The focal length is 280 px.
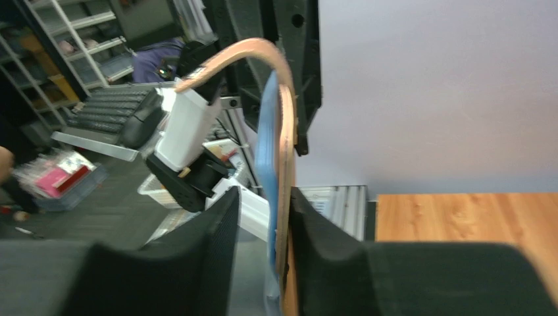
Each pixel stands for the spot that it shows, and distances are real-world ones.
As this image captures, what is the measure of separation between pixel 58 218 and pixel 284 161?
11.878 ft

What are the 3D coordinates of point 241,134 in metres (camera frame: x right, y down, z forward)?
(-0.091, -0.057, 0.747)

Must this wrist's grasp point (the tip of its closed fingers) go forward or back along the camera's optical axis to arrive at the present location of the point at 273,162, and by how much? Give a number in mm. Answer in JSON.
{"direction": "back", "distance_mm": 61}

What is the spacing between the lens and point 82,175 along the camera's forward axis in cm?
316.2

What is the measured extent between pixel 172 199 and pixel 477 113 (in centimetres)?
80.8

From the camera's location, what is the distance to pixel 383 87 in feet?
1.940

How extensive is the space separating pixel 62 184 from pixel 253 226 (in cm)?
338.2

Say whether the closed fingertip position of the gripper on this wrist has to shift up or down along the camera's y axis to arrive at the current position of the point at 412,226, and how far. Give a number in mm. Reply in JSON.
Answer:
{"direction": "down", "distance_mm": 131}

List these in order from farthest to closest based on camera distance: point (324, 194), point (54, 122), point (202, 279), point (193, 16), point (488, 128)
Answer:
1. point (54, 122)
2. point (324, 194)
3. point (488, 128)
4. point (193, 16)
5. point (202, 279)

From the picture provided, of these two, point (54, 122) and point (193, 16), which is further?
point (54, 122)

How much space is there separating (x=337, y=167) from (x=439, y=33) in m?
0.371

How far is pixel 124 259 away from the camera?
3.9cm

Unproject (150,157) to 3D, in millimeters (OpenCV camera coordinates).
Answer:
(-202, 2, 452)

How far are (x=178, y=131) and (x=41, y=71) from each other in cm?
469.4

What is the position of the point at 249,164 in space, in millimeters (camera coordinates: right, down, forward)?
(-77, 22, 795)

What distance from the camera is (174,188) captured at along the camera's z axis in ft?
1.525

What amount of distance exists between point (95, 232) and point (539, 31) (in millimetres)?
2952

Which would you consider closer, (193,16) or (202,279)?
(202,279)

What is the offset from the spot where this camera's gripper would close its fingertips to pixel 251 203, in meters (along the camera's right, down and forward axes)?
(-0.036, 0.059, 0.323)

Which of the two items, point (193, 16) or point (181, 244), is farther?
point (193, 16)

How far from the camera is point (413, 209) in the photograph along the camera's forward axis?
64.1cm

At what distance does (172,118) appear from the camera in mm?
391

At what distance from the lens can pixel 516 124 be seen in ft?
1.820

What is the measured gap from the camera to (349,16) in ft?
1.757

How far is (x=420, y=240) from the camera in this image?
57.0 centimetres

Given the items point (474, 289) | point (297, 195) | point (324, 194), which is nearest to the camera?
point (474, 289)

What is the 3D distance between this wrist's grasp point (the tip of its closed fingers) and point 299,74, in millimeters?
69
